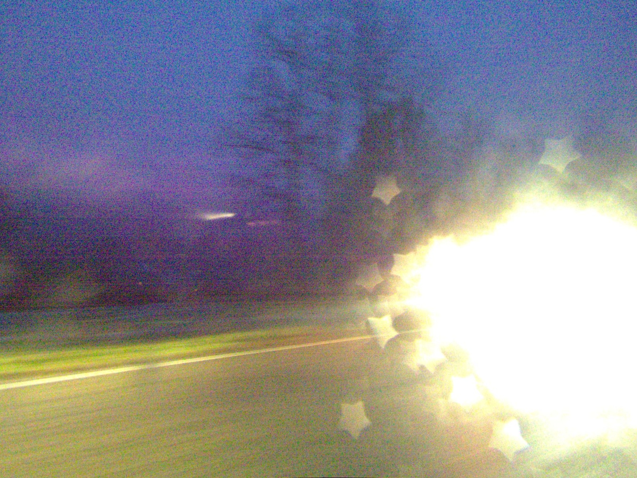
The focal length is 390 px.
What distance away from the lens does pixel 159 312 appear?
10.8m

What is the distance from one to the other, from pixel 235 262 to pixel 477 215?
4155cm

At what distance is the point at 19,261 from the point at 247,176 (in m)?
9.04

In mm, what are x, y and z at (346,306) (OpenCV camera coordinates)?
(793, 1801, 10872)

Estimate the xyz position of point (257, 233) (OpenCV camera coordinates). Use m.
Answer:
(-2.90, -0.27, 19.03)

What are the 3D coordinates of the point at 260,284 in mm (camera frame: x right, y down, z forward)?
(-2549, 1931, 17416)

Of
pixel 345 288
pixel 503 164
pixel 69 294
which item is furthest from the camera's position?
pixel 503 164

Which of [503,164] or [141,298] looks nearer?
[141,298]

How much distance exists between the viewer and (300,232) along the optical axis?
61.0ft

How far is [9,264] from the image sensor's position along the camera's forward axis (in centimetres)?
1432

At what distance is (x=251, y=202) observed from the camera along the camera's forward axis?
55.3 ft

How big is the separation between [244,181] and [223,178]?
3.03ft

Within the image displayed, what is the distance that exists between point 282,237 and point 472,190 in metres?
41.6

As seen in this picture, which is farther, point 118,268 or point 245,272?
point 245,272

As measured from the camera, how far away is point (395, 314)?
8.54 metres

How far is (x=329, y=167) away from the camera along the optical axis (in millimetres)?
16968

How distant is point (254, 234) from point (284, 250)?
1.68 metres

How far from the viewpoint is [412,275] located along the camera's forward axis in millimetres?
17874

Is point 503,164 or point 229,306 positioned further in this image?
point 503,164

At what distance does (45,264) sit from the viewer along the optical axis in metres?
15.2

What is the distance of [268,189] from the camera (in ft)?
59.2

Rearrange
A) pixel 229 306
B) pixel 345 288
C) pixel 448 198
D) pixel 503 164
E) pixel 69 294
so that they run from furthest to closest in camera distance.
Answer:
1. pixel 503 164
2. pixel 345 288
3. pixel 448 198
4. pixel 69 294
5. pixel 229 306

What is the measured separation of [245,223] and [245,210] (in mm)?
613
